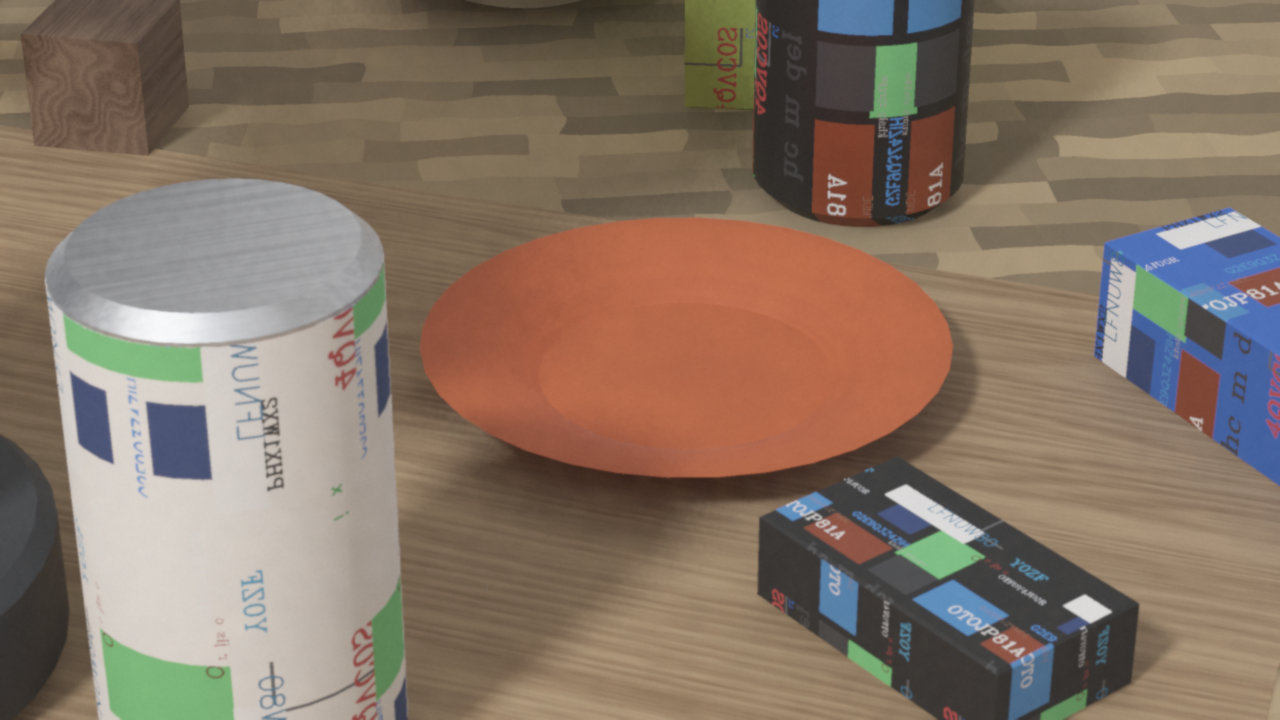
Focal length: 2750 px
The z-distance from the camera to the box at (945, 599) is 0.606 m.
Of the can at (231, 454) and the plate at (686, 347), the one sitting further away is the plate.
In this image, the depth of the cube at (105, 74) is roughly 0.847 m.
